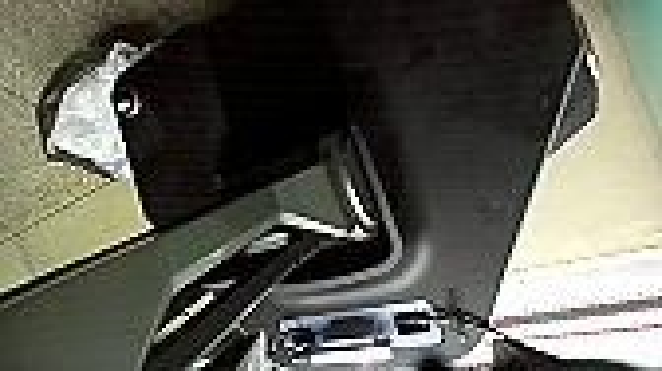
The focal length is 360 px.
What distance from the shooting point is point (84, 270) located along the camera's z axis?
6.55 inches

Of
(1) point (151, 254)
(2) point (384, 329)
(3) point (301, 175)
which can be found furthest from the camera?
(2) point (384, 329)

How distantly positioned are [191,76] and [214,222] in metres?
0.375

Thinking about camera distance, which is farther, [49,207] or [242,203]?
[49,207]

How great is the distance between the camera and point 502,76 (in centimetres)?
36.1

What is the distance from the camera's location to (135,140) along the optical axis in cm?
60.4

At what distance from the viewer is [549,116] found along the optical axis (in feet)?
1.146

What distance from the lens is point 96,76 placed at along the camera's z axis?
737 mm

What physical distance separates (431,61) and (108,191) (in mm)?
1051

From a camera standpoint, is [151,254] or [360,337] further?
[360,337]

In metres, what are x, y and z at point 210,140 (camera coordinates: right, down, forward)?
(-0.180, -0.068, 0.537)

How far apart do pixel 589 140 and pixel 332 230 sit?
46.6 cm

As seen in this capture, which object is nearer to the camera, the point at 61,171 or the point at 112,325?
the point at 112,325

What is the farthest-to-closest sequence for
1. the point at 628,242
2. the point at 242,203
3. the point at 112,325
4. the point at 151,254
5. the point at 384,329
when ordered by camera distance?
the point at 628,242 → the point at 384,329 → the point at 242,203 → the point at 151,254 → the point at 112,325

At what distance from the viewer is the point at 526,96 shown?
355 millimetres

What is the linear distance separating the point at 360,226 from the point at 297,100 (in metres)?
0.190

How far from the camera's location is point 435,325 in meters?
0.444

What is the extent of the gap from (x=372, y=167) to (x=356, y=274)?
13.1cm

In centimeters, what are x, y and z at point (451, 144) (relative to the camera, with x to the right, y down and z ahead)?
(13.2, -4.5, 38.9)

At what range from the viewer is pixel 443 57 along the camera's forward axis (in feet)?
1.244

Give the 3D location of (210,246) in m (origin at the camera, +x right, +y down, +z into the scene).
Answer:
(-0.076, 0.039, 0.227)

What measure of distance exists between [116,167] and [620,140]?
3.300ft

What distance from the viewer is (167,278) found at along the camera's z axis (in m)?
0.196
